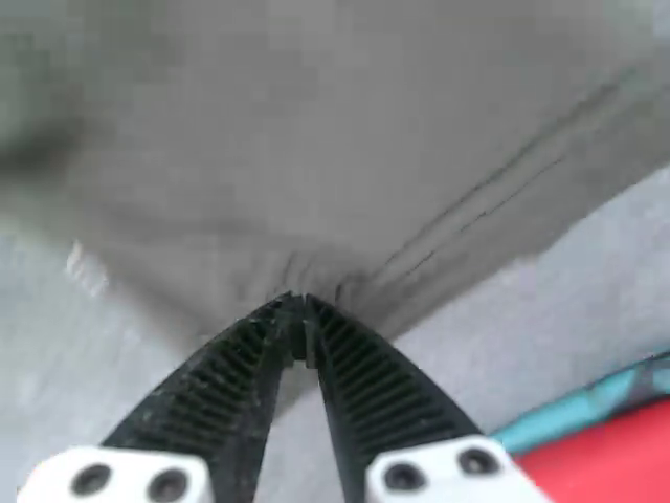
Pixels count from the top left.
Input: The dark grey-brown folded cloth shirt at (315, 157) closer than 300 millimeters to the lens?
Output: Yes
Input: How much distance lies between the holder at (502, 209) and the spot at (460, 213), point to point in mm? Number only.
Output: Not in this picture
